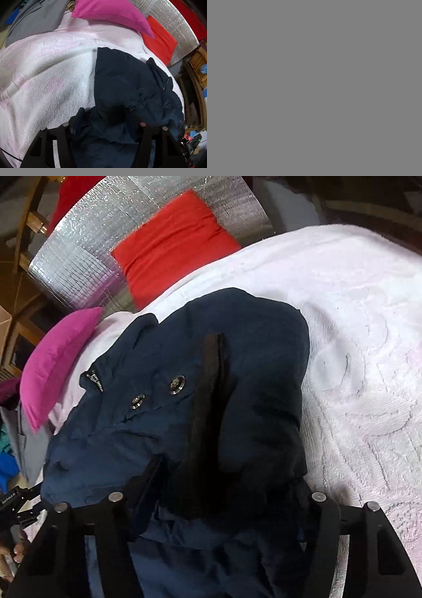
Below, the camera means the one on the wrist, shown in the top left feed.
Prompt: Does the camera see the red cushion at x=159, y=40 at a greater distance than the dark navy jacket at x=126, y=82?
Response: Yep.

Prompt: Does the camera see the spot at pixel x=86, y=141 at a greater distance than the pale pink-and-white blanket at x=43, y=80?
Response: Nope.

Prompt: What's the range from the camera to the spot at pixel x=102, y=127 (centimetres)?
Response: Around 10.4 cm.

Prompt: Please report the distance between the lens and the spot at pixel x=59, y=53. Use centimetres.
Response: Around 15.4 cm.

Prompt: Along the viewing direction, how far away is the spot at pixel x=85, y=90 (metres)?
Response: Around 0.147 m.

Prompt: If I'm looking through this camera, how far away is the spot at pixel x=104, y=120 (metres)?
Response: Around 0.107 m.

